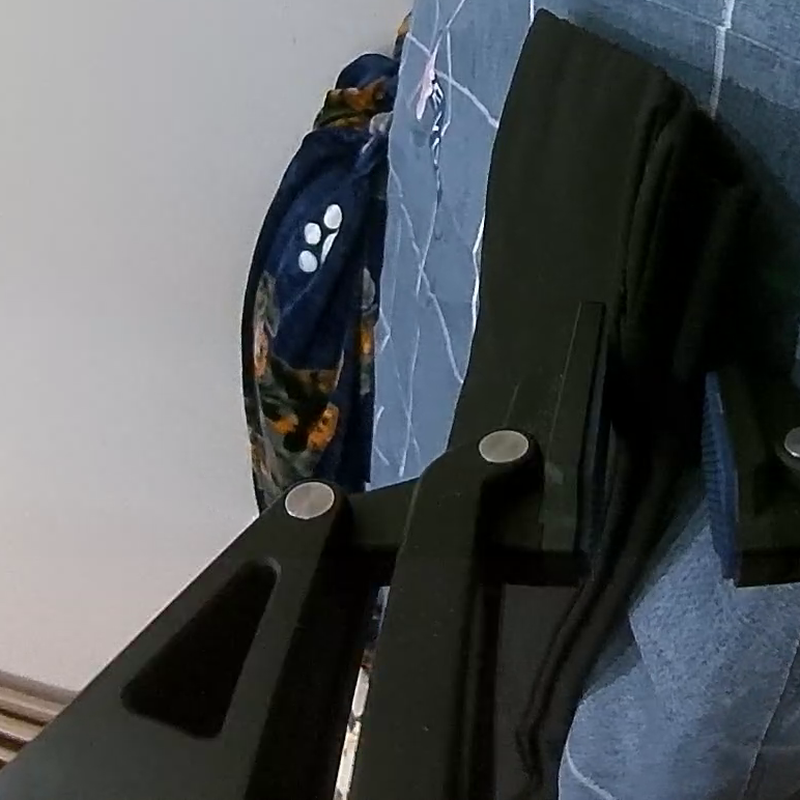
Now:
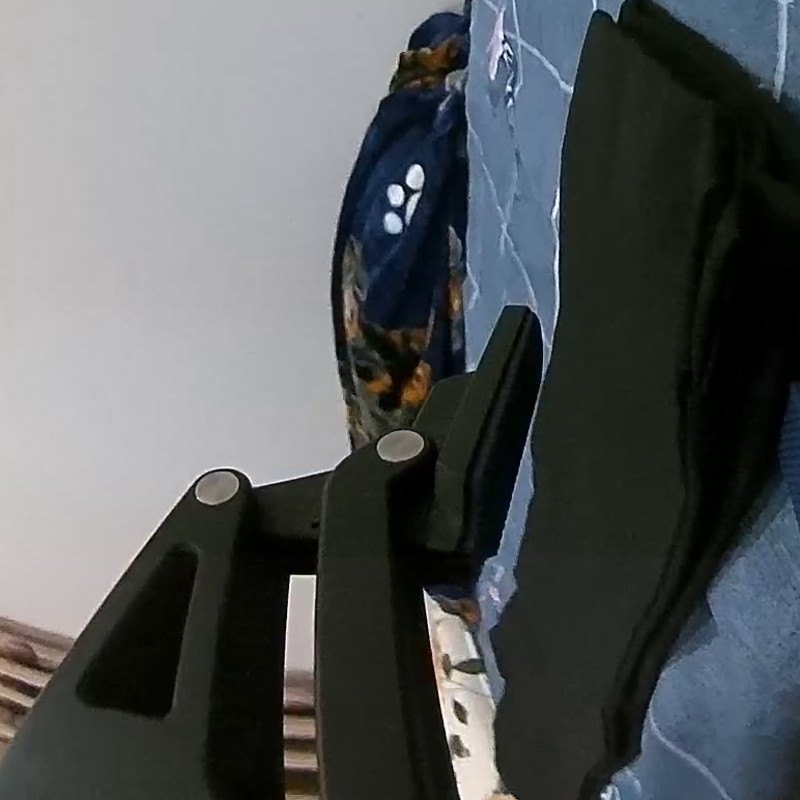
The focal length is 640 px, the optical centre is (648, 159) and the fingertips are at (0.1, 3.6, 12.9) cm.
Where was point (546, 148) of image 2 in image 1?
[471, 180]
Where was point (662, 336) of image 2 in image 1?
[593, 342]
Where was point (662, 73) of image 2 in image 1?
[600, 69]
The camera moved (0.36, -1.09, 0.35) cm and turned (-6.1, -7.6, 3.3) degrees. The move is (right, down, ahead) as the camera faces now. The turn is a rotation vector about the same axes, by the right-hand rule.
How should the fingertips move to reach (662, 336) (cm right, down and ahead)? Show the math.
Same point in image 1: (593, 342)
Lens distortion: small
Without the rotation = (593, 342) rotated by (6.1, 7.6, -3.3) degrees = (687, 270)
Disparity in y = 270 − 336 = -66 px
Pixels from centre = 270 − 159 = 111 px
Depth = (focal length × move down − pixels from centre × move ahead) / disparity = (640 × (-1.09) − 111 × 0.35) / (-66) = (-697.6 − 38.85) / (-66) = -736.45 / (-66) = 11.2 cm
Right of the camera = (x − centre x) × depth / focal length = (662 − 648) × 11.2 / 640 = 0.2 cm
Down from the camera = (y − centre y) × depth / focal length = (336 − 159) × 11.2 / 640 = 3.1 cm
Offset = (right, down, depth) − fingertips = (0.2, 3.1, 11.2) − (0.1, 3.6, 12.9) = (0.1, -0.5, -1.7) cm
Between the fingers? yes
